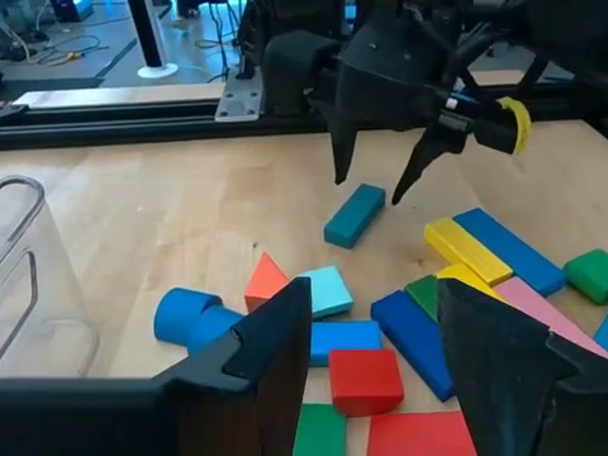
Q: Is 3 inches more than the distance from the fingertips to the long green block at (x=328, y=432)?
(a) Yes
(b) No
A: (b)
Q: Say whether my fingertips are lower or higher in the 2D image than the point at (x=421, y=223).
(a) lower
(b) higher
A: (a)
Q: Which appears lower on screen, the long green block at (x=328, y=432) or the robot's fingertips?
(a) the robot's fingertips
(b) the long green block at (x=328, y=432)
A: (b)
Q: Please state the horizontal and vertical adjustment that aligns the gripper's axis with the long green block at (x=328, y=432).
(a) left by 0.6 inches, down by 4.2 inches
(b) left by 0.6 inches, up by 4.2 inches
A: (a)
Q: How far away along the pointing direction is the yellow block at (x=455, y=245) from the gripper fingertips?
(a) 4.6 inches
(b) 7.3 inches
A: (b)
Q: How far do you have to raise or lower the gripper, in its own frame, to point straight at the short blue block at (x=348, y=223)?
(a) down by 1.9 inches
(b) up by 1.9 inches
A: (a)
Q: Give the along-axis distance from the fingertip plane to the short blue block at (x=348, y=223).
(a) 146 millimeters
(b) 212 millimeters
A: (b)
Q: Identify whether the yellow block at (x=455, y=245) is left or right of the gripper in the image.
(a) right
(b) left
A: (a)
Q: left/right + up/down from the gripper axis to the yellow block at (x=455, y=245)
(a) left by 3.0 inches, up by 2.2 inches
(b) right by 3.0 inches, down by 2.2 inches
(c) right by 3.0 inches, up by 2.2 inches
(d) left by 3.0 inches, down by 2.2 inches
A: (b)
